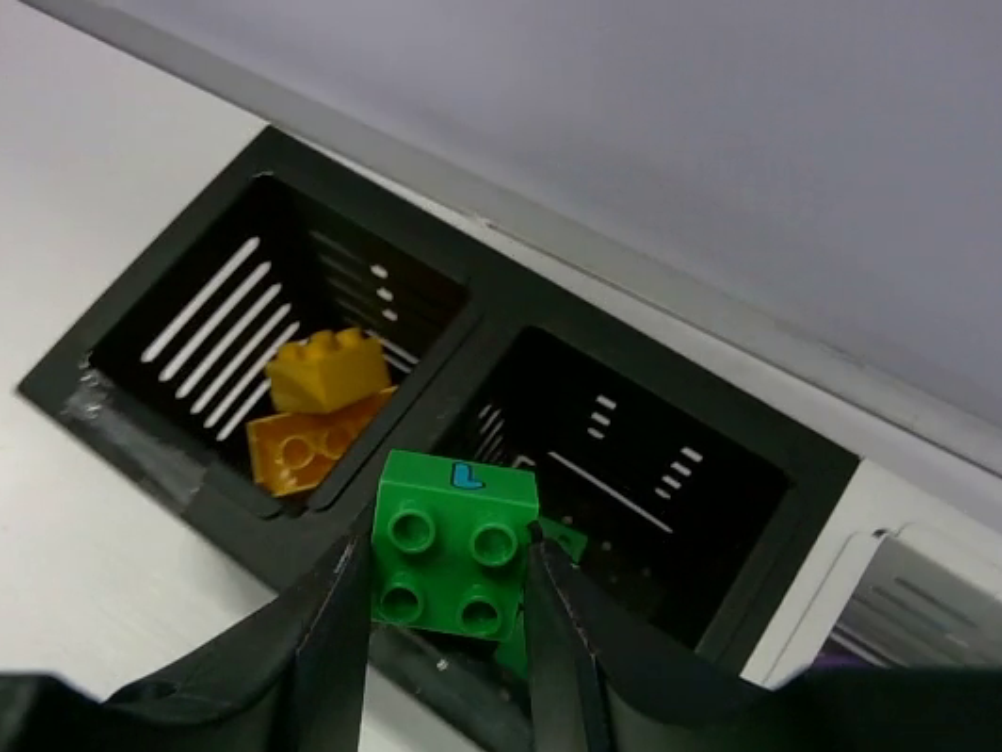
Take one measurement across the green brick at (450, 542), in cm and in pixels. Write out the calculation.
Physical size ≈ 3.4 cm
Edge pixels: (437, 629), (464, 462)
Size in the image = √((464 - 437)² + (629 - 462)²) = 169 px
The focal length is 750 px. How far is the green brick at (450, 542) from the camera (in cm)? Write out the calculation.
Distance from the camera = focal length × physical size / size in the image = 750 × 3.4 / 169 = 15.1 cm
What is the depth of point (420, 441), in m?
0.181
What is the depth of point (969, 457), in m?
0.321
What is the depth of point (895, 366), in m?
0.331
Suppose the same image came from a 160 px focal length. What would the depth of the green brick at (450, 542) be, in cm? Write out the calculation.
Distance from the camera = focal length × physical size / size in the image = 160 × 3.4 / 169 = 3.2 cm
